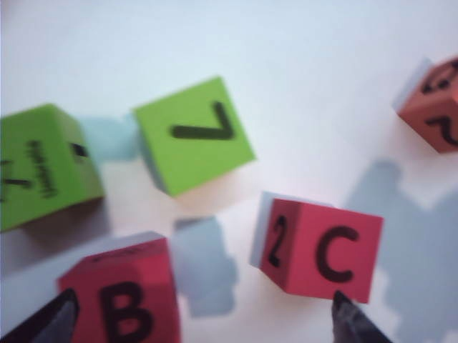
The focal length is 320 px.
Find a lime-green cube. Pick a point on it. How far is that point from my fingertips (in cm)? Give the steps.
Where the fingertips would meet: pixel (203, 302), depth ~ 9.5 cm
Lime-green cube: pixel (195, 136), depth ~ 16.6 cm
Forward = object depth - fingertip depth = 16.6 - 9.5 = 7.1 cm
Right of the fingertips ~ -1.1 cm
Down from the fingertips ~ -5.7 cm
Total distance = sqrt(forward**2 + right**2 + down**2) = sqrt(7.1**2 + (-1.1)**2 + (-5.7)**2) = 9.2 cm
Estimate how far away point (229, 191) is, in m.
0.221
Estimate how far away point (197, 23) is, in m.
0.220
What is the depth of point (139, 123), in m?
0.162
